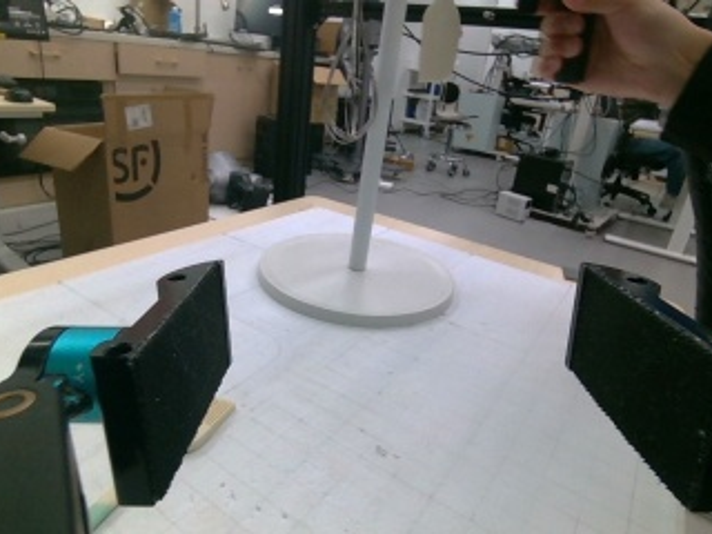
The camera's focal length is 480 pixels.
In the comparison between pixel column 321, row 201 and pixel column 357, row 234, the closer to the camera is pixel column 357, row 234.
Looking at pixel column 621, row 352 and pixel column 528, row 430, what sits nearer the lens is pixel column 621, row 352.
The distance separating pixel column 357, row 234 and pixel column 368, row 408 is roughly 21.3 cm.
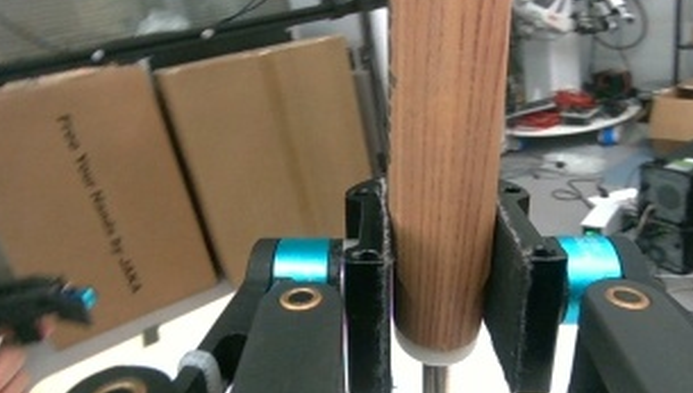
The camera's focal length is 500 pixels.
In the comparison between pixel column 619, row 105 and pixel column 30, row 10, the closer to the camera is pixel column 30, row 10.
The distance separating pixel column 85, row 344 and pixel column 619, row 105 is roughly 295.8 cm.
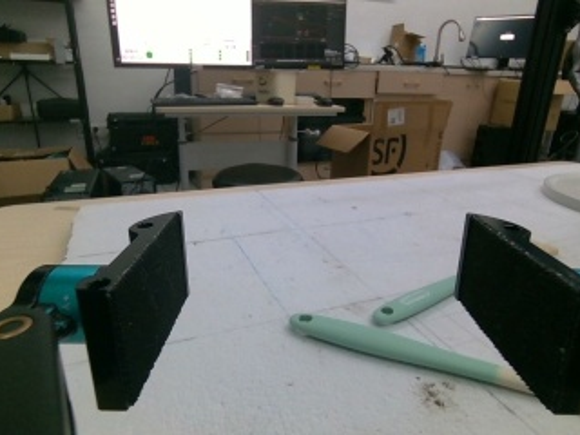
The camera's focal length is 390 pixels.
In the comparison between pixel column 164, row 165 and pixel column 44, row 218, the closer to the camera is pixel column 44, row 218.
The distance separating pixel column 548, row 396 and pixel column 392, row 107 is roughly 188.1 cm.
